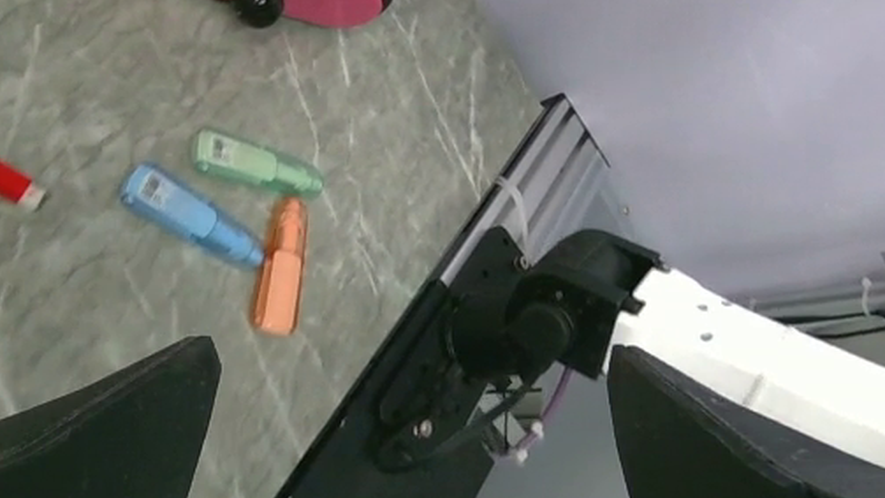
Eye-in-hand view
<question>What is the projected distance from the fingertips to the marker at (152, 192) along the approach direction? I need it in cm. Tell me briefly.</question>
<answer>17.9 cm along the approach axis.</answer>
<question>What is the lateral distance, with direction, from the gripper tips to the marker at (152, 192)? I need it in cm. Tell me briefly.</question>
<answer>Looks like 14.6 cm to the left.</answer>
